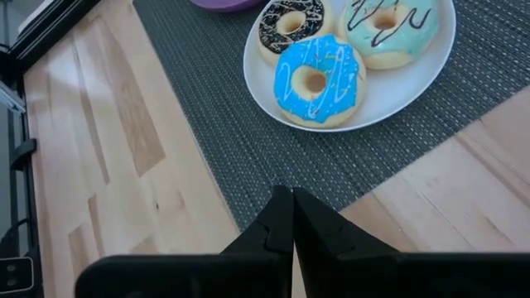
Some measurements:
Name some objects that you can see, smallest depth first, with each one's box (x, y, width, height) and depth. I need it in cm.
blue frosted donut: [274, 34, 91, 93], 22.1 cm
mint green frosted donut: [339, 0, 100, 69], 22.5 cm
white plate: [243, 0, 213, 132], 23.3 cm
chocolate frosted donut: [258, 0, 75, 65], 27.7 cm
dark gray woven placemat: [134, 0, 396, 228], 28.3 cm

